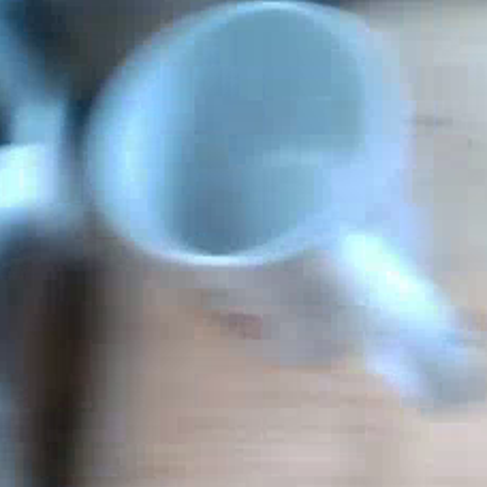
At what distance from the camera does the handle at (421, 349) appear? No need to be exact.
0.34 meters
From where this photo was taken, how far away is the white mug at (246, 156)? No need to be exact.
0.41 meters
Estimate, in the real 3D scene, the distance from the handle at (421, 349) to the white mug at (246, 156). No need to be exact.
0.10 meters
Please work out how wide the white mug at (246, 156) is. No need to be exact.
0.08 meters
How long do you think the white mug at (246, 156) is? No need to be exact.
0.11 meters
